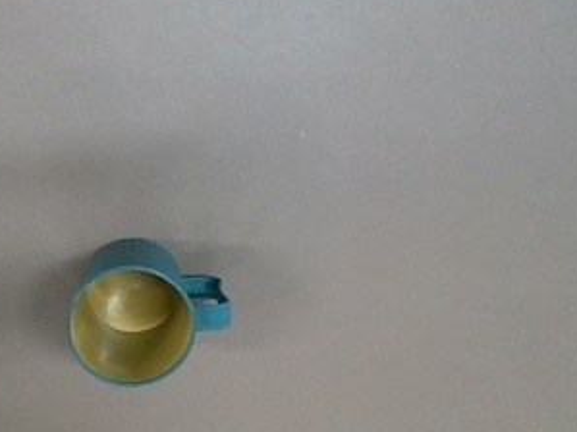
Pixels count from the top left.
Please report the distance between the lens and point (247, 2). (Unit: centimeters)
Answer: 53.4
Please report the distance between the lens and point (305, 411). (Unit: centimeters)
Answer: 60.4
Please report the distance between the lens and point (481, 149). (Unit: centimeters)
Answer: 58.6
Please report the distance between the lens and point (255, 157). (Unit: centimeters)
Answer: 55.7
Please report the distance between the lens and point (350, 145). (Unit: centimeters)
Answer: 56.8
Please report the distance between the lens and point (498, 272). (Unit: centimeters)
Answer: 60.8
